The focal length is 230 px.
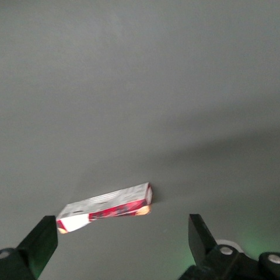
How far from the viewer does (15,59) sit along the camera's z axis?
1.668 ft

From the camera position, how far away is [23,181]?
61.0cm

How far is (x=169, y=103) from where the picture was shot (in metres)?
0.512

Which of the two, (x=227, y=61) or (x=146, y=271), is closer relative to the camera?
(x=227, y=61)

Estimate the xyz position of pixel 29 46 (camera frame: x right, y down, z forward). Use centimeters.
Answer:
(-24.6, -20.6, 49.7)

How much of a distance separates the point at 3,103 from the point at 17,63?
0.104 meters

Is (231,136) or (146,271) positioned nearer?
(231,136)

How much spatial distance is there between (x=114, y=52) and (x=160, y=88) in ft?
0.416

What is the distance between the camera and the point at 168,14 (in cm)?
45.7

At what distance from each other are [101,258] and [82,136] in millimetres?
385

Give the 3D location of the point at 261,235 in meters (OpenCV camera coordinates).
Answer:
(0.326, 0.257, 0.605)

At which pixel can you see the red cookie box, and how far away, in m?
(105, 208), 0.522 m

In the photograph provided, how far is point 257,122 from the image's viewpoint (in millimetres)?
511

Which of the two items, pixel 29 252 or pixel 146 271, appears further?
pixel 146 271

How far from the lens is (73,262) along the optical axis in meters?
0.690

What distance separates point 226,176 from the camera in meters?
0.559

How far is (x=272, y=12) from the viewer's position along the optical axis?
0.442m
